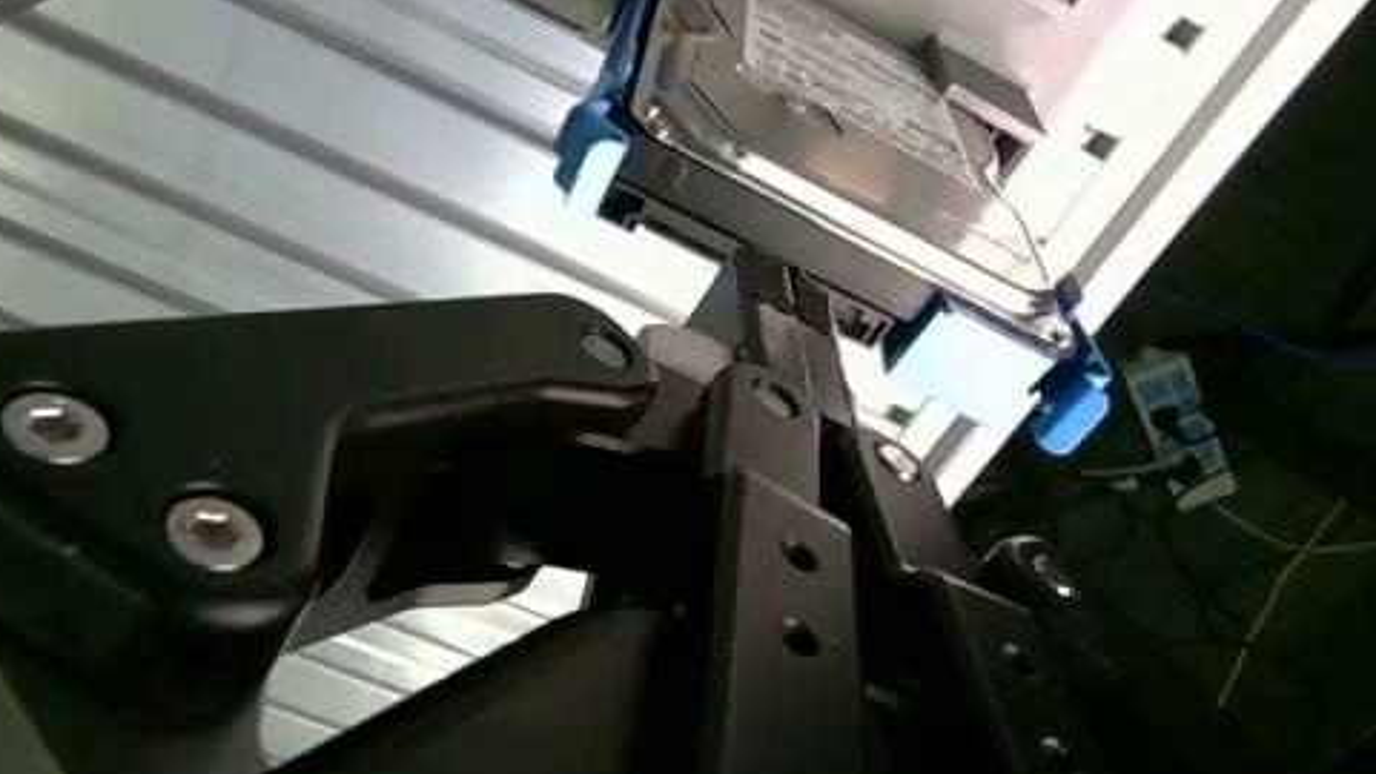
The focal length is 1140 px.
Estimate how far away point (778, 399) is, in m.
0.129
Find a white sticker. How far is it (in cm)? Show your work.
Location: (795, 47)
Opposite edges: (747, 22), (958, 132)
Apparent size = √((958 - 747)² + (132 - 22)²) = 238 px
True size ≈ 6.1 cm
Distance from the camera = focal length × true size / apparent size = 1140 × 6.1 / 238 = 29.2 cm
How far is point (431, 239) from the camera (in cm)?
39.1
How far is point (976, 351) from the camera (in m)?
0.220
